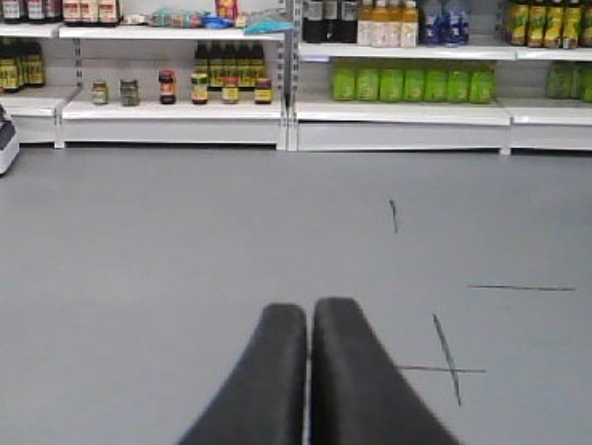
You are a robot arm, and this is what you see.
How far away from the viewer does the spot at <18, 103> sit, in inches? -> 125.0
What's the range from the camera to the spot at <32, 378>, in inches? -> 68.6
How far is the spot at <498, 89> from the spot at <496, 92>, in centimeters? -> 1.6
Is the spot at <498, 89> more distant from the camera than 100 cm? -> yes
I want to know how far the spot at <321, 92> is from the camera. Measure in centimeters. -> 346.4
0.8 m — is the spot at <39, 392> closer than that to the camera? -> no
